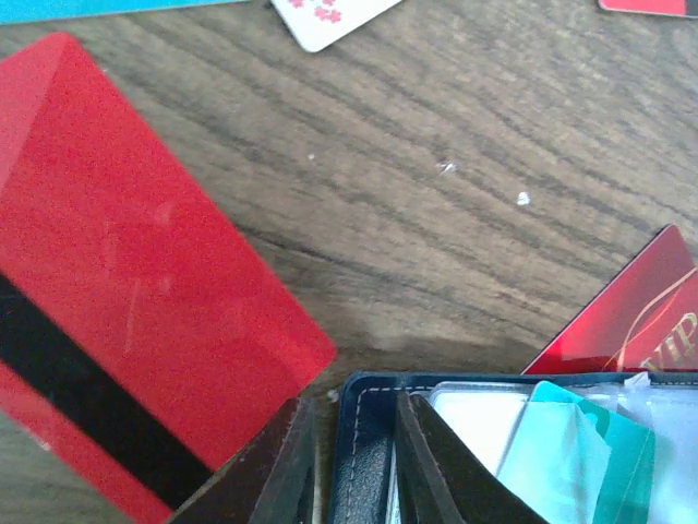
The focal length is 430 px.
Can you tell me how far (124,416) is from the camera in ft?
0.279

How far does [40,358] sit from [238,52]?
0.238 ft

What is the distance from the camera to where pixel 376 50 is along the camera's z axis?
101 mm

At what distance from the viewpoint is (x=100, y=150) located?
0.082m

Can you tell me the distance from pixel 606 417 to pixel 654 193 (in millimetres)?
72

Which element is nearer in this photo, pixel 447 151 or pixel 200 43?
pixel 200 43

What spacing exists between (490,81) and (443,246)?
4.6cm

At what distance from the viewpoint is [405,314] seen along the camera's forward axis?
106 mm

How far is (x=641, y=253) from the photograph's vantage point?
0.134 meters

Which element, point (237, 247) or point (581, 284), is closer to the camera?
point (237, 247)

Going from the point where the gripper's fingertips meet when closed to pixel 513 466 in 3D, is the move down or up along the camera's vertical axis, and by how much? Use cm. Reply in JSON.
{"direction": "down", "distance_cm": 1.8}

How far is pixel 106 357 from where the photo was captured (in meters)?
0.084

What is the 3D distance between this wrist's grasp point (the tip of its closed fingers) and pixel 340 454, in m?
0.012

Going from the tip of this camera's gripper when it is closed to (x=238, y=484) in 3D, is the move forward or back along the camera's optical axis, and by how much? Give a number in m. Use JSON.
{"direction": "back", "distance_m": 0.037}

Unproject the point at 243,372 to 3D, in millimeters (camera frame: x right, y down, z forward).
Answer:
(-24, 23, 93)

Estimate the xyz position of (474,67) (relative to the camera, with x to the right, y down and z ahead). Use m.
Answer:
(0.032, -0.052, 0.111)

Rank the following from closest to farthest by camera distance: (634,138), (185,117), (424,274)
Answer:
(185,117) < (424,274) < (634,138)

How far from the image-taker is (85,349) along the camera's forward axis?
0.270ft

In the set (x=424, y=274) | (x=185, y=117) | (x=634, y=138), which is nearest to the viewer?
(x=185, y=117)

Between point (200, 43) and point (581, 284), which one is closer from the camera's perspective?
point (200, 43)

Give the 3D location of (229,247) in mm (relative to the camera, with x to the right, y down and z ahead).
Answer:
(-26, -4, 91)

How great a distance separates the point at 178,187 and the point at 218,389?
1.70 inches

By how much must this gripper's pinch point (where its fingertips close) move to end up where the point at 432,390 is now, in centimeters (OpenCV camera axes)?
(1.9, -0.4, 1.2)

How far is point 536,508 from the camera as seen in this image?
11.2cm

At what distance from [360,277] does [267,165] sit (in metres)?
0.033

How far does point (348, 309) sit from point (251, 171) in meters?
0.038

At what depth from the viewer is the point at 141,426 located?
3.40 inches
